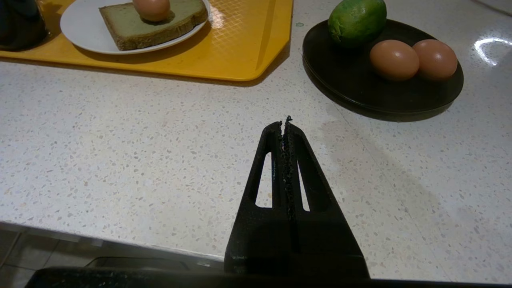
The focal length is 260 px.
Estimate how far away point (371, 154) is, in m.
0.260
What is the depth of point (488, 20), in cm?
42.4
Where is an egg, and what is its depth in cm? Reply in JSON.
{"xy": [393, 57], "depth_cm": 28.7}
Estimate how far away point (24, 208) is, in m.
0.217
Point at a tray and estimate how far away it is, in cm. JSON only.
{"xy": [232, 50], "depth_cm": 34.1}
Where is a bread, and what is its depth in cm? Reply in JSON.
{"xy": [137, 34], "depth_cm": 31.5}
